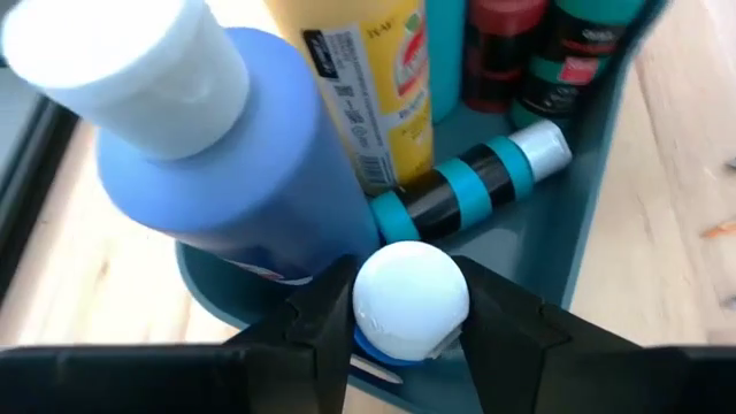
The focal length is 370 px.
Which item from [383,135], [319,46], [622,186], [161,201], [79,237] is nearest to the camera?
[161,201]

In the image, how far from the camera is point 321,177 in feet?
0.277

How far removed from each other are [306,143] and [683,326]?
0.193 m

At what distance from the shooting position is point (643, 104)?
0.210 m

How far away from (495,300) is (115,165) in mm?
78

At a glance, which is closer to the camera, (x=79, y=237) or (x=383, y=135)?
(x=383, y=135)

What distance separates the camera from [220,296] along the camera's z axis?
0.429 ft

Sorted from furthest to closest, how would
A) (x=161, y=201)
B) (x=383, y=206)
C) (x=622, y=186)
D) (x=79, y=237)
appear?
(x=79, y=237), (x=622, y=186), (x=383, y=206), (x=161, y=201)

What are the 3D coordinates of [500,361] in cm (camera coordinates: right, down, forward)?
(2.6, 3.0, 7.3)

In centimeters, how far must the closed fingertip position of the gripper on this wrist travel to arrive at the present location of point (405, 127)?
6.7

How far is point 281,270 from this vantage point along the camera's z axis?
11.0 cm

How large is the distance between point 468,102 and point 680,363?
8.07 inches

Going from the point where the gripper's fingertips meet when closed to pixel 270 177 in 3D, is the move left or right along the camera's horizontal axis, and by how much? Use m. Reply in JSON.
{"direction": "left", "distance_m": 0.029}

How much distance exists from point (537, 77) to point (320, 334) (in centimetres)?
17.0

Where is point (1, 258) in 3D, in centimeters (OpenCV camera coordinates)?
(-23.6, 3.1, 23.6)

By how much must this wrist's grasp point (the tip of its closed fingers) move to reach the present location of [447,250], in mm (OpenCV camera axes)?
(30, 2, 87)

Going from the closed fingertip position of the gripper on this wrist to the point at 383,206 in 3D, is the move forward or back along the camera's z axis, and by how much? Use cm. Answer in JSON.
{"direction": "forward", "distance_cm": 6.2}

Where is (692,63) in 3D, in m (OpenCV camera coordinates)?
(0.187, -0.085, 0.214)

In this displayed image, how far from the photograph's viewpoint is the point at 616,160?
0.201 metres

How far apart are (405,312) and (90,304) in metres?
0.230

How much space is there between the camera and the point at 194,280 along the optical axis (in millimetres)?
125

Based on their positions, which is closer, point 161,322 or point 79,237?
point 161,322

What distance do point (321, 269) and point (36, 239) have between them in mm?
247

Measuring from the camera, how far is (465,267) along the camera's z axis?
0.095 metres

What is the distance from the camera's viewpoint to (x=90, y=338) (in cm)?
21.7

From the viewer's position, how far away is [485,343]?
0.079m

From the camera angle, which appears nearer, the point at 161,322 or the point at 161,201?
the point at 161,201
